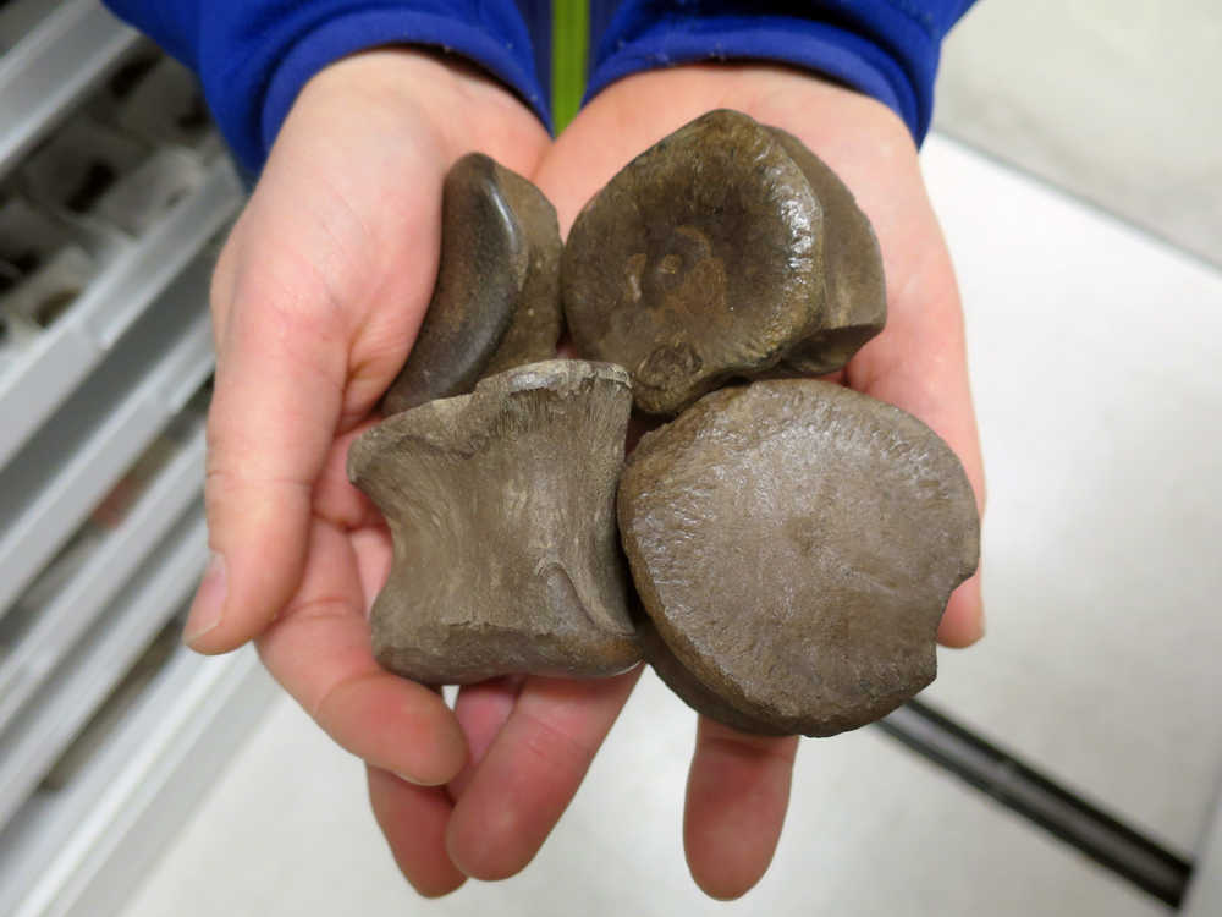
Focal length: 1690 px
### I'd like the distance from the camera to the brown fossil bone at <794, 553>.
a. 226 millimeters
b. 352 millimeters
b. 352 millimeters

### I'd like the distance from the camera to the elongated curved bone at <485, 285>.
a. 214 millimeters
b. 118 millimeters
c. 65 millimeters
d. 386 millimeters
d. 386 millimeters

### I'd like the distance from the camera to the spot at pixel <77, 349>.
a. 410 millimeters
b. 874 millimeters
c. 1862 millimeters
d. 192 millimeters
a. 410 millimeters

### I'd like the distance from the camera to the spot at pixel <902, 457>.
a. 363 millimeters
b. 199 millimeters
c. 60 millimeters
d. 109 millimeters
a. 363 millimeters

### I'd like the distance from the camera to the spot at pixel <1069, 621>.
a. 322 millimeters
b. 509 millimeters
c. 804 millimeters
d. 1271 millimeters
b. 509 millimeters

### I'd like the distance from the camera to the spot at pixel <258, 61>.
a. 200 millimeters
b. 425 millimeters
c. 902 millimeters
b. 425 millimeters

